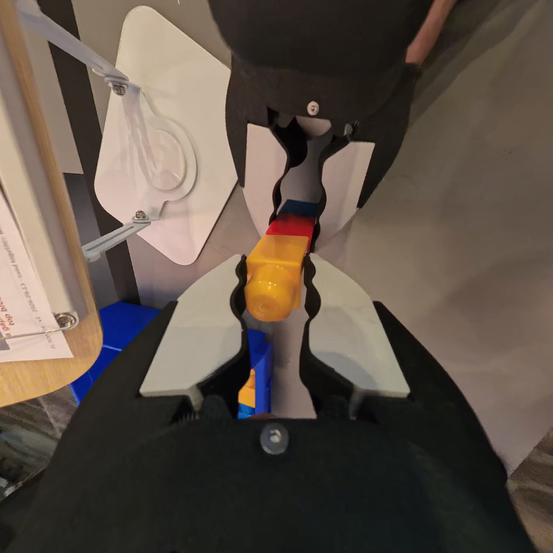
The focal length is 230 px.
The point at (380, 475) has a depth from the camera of 4.4 centimetres.
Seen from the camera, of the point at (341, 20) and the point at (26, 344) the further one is the point at (26, 344).
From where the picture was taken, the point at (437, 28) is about 12.7 centimetres away.
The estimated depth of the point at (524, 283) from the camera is 22.3 centimetres.
